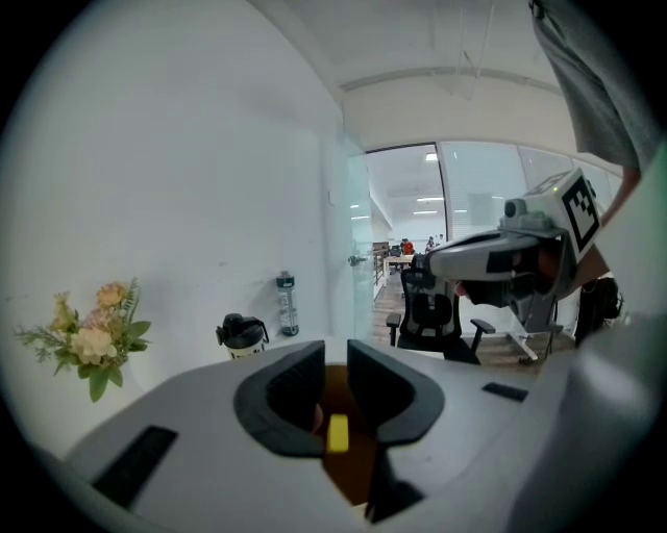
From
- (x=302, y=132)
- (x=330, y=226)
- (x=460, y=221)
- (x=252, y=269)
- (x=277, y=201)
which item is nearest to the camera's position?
(x=252, y=269)

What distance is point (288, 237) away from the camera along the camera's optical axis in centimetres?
65.5

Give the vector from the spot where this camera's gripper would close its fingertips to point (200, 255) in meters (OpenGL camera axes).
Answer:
(-0.355, 0.078, -0.229)

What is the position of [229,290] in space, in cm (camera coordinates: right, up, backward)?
(-30.9, -7.8, -41.6)

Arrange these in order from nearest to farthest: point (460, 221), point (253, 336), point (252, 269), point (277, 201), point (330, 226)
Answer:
point (253, 336) < point (252, 269) < point (277, 201) < point (330, 226) < point (460, 221)

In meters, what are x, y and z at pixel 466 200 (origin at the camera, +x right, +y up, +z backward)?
(1.453, 0.708, -1.339)

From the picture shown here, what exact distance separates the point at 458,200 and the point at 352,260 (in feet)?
4.686

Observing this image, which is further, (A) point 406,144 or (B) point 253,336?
(A) point 406,144

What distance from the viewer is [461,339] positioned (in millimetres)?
900

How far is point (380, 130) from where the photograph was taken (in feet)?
4.472

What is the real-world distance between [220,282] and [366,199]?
166.9 centimetres

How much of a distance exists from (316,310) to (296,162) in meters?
0.782

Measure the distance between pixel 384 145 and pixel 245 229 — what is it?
191.5cm

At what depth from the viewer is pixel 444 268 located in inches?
5.05

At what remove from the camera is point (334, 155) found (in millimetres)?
1055

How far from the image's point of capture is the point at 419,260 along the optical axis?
1.275 m

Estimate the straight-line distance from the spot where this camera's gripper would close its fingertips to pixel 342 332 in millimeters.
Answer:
1167

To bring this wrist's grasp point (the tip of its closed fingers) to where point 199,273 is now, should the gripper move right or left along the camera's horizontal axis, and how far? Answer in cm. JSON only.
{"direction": "left", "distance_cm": 35.6}

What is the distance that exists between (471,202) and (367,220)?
3.943 feet

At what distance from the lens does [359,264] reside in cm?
120.0

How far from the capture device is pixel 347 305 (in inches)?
49.54

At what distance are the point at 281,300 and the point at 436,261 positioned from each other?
548 mm

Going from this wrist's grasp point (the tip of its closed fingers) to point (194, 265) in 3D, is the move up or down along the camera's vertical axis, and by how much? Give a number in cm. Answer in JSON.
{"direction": "up", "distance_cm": 5.1}

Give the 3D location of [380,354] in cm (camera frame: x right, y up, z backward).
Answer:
(2.7, -5.1, -8.0)

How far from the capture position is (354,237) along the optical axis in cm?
124.1

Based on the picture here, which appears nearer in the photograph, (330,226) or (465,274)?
(465,274)

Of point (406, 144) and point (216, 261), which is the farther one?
point (406, 144)
